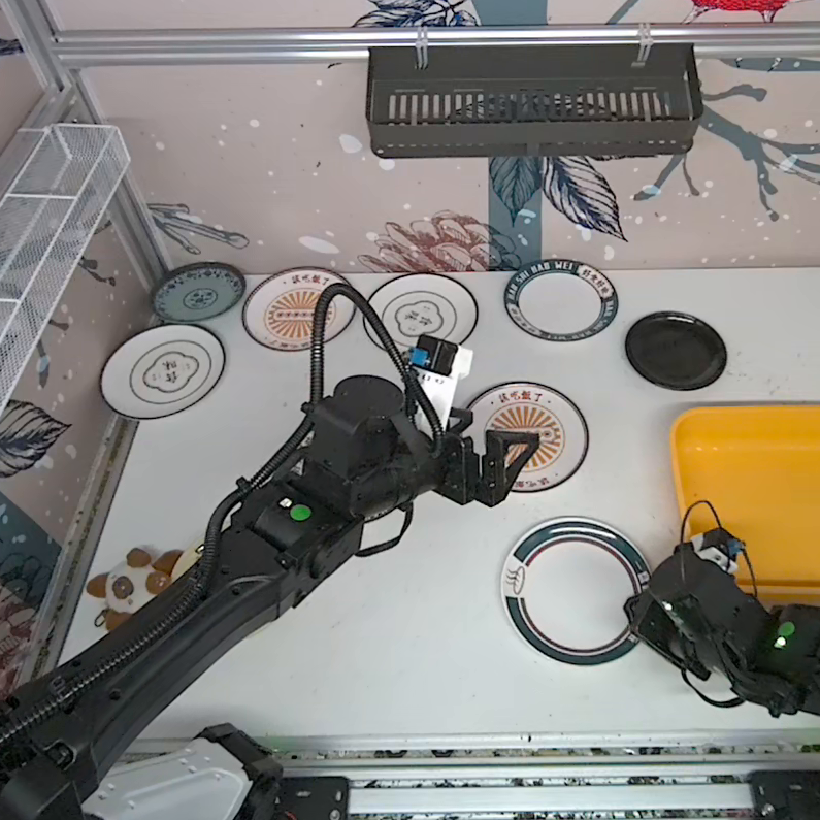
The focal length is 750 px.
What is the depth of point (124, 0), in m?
0.912
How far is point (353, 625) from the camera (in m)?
0.881
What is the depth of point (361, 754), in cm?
80.9
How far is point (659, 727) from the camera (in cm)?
80.0
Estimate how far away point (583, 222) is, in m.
1.198
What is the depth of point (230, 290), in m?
1.213
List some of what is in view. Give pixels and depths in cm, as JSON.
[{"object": "black hanging wire basket", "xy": [470, 100], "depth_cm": 107.6}, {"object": "white plate dark rim", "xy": [162, 369], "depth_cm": 111.2}, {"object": "small black plate", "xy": [676, 351], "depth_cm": 112.4}, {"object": "small teal plate", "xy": [195, 291], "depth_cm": 121.4}]
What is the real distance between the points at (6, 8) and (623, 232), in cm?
88.4
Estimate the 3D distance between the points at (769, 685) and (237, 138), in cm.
94.2
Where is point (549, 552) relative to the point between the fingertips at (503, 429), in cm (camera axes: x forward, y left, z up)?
15.8, -6.0, -16.9
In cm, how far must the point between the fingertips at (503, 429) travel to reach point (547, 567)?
24.0
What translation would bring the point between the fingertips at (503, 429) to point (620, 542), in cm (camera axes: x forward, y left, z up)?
14.9, -14.6, -15.4
